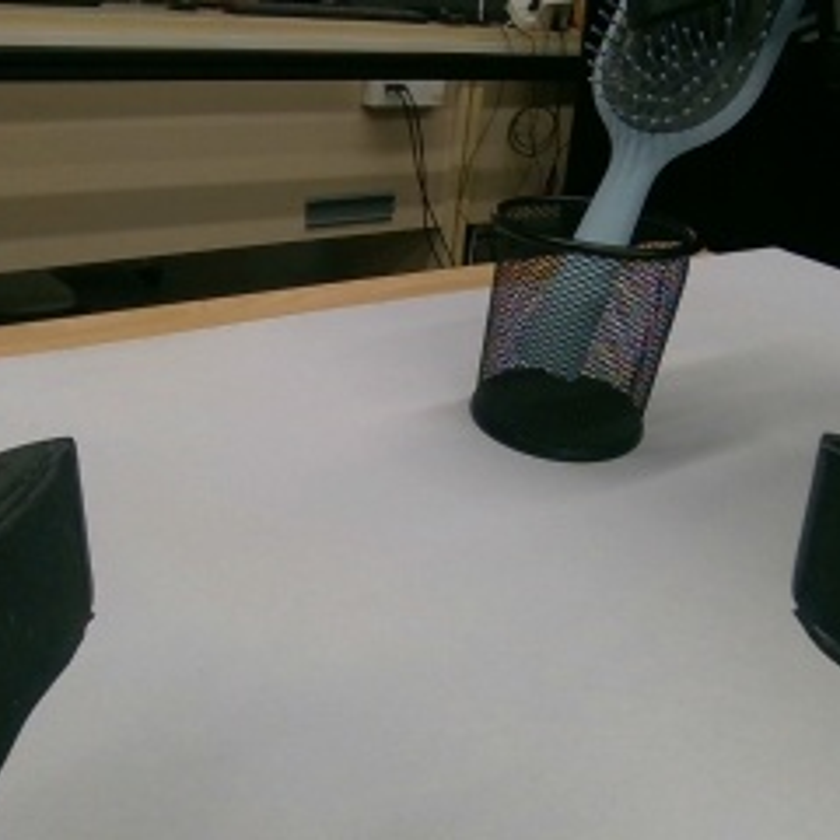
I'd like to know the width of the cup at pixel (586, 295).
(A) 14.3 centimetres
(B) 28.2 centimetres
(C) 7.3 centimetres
(C)
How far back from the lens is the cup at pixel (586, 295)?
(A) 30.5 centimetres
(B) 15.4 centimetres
(A)
